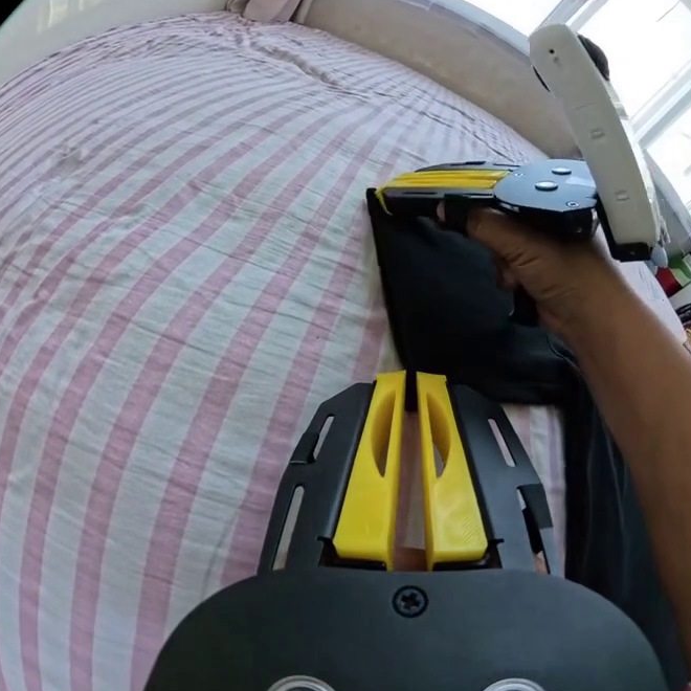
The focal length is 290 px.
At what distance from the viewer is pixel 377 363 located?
7.39 inches

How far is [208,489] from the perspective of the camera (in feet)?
0.40

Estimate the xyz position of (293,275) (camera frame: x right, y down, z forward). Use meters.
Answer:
(-0.036, -0.048, 0.202)

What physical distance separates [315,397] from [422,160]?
399mm

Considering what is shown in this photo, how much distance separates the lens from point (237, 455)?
0.439ft

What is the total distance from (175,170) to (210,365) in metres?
0.19

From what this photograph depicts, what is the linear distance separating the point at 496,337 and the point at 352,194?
0.643 ft

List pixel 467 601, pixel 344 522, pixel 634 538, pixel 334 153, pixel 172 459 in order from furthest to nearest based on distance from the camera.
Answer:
pixel 334 153 > pixel 634 538 > pixel 172 459 > pixel 344 522 > pixel 467 601

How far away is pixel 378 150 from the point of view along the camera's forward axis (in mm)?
354

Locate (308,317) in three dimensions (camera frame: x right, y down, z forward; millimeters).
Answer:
(-24, -18, 188)

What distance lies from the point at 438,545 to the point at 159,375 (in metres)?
0.15

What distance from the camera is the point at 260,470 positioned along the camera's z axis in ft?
0.44

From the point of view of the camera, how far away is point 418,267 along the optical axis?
238 mm

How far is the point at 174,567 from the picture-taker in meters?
0.10

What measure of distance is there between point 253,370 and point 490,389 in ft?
0.55

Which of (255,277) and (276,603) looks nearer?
(276,603)

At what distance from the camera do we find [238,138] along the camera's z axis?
0.27 meters

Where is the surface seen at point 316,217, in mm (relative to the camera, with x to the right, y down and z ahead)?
(-27, -109, 243)

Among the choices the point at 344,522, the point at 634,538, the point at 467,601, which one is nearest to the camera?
the point at 467,601

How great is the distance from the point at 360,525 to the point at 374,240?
23.5 cm

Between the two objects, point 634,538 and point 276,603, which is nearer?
point 276,603

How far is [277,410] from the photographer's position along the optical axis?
151mm
